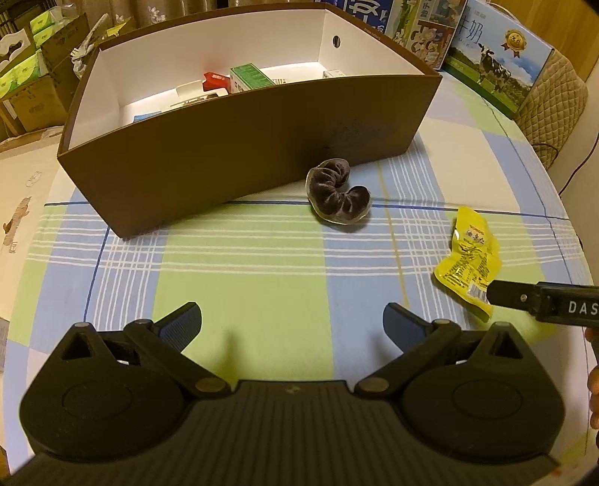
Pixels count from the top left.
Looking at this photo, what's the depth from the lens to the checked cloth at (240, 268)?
Somewhere near 0.235m.
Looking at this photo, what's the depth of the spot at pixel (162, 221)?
Somewhere near 0.244m.
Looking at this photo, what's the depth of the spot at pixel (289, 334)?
Somewhere near 0.209m.
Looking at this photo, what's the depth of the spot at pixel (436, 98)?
Somewhere near 0.403m.
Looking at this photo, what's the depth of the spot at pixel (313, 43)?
Somewhere near 0.376m.
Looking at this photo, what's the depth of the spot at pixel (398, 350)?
Somewhere near 0.206m.
